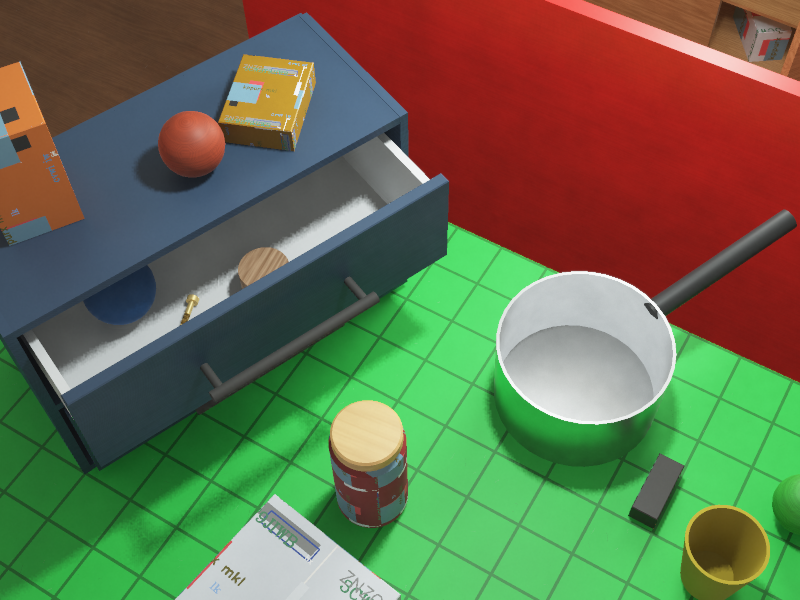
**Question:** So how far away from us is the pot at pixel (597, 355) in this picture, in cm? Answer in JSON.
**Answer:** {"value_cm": 116}

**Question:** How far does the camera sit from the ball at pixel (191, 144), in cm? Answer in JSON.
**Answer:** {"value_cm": 93}

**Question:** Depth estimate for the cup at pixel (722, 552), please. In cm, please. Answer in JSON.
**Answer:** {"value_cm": 103}

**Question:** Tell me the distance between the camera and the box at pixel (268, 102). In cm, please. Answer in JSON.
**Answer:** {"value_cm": 99}

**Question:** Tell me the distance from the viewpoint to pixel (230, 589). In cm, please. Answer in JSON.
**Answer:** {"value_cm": 97}

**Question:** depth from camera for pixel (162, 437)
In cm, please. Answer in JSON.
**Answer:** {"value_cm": 112}

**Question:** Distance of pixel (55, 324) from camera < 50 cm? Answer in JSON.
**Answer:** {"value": false}

